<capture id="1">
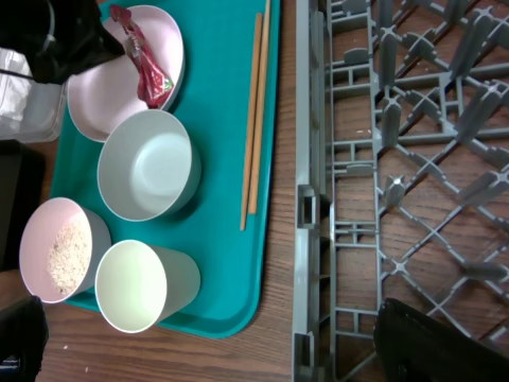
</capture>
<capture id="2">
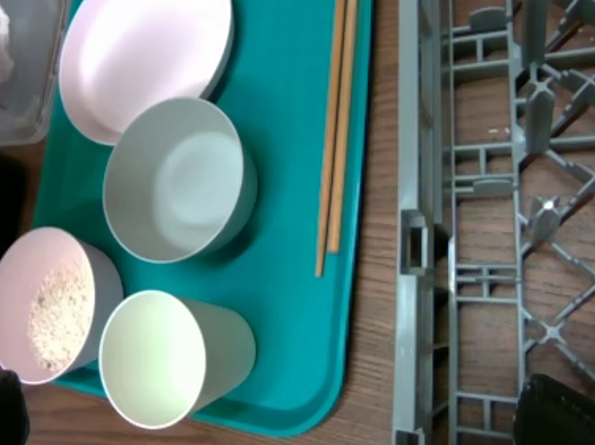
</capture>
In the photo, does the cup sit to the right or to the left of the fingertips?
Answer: left
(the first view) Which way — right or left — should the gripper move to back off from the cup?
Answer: right
